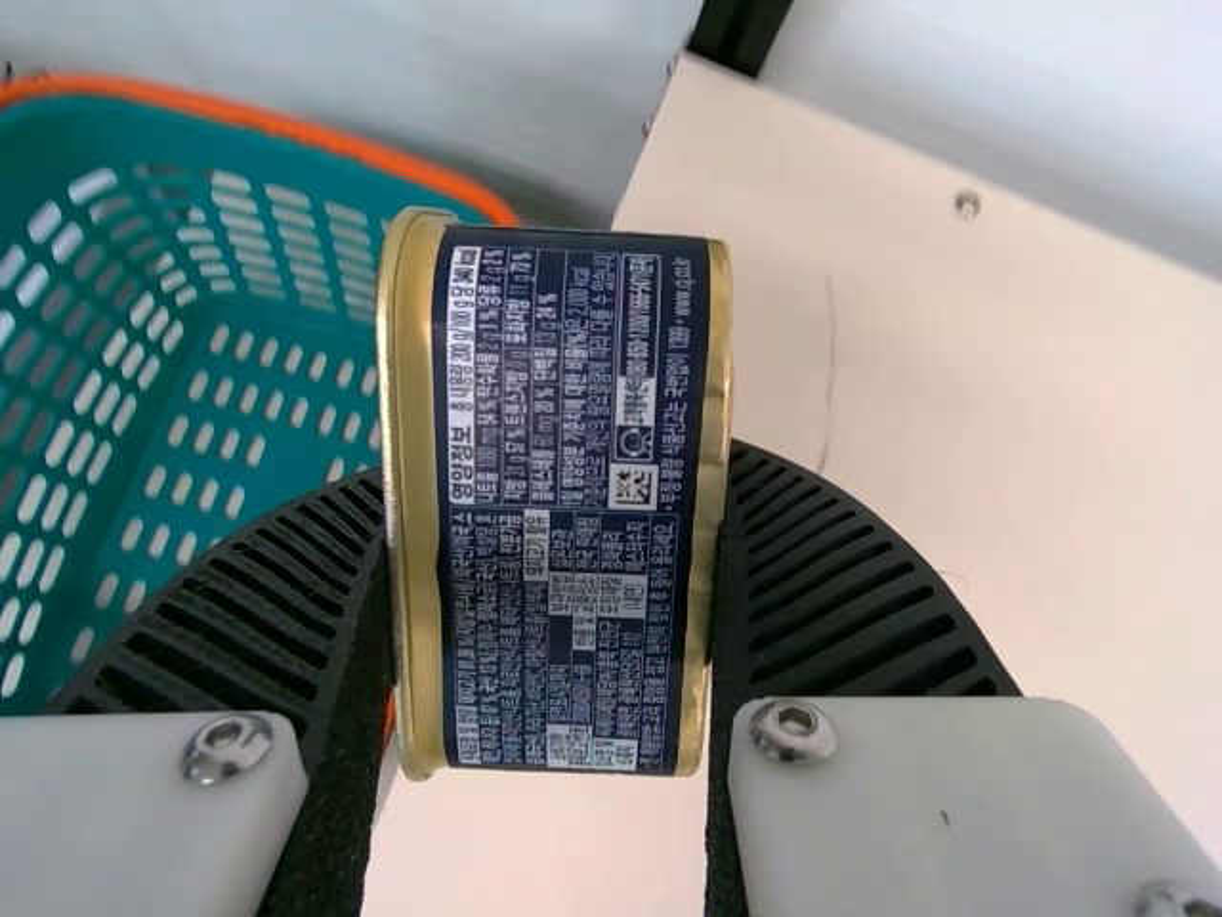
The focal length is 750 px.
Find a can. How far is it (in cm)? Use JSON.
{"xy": [554, 362], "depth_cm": 10.1}
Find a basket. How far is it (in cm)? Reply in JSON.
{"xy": [193, 237], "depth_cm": 47.1}
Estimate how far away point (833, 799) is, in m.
0.060
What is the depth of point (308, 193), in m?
0.426
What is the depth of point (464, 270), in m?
0.100
